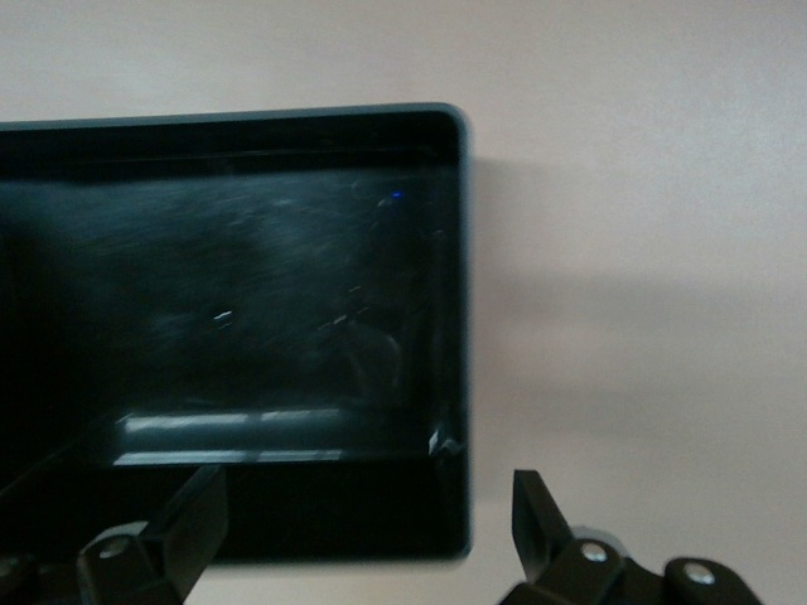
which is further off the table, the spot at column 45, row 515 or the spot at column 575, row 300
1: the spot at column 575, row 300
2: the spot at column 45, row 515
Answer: 2
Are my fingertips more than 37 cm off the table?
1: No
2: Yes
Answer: 1
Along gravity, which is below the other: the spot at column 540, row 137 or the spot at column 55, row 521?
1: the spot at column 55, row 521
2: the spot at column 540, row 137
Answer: 2
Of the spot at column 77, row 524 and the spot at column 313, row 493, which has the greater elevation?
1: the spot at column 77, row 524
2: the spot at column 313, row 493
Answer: 1
